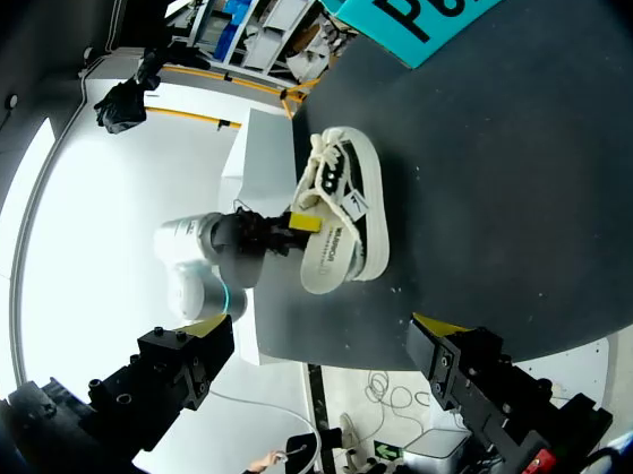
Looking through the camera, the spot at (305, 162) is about 0.57 m away.
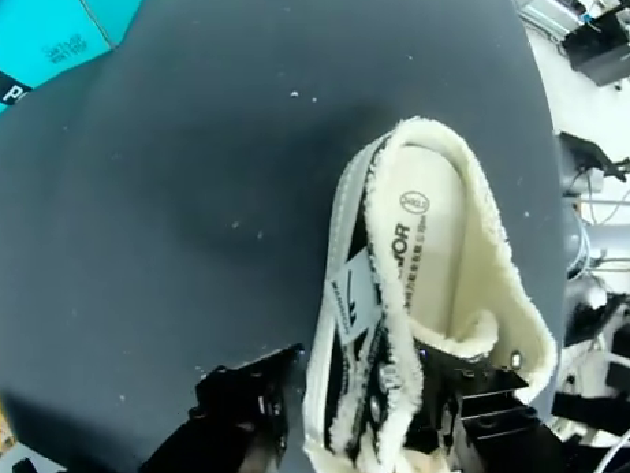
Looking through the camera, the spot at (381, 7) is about 0.19 m away.
